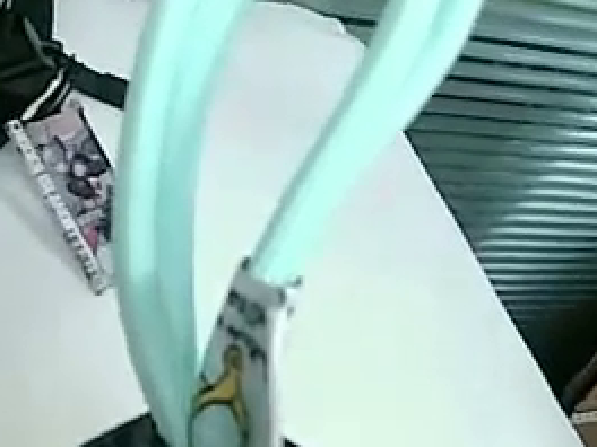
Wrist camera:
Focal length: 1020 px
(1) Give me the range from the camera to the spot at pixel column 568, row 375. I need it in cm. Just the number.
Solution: 122.3
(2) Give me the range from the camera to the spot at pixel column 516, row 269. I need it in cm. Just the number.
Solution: 114.9
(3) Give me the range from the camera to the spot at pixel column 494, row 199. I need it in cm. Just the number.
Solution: 104.9
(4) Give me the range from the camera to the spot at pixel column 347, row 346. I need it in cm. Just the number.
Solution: 55.8
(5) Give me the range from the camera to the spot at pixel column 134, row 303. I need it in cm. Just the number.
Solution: 12.1
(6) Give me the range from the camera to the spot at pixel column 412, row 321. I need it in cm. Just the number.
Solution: 59.2
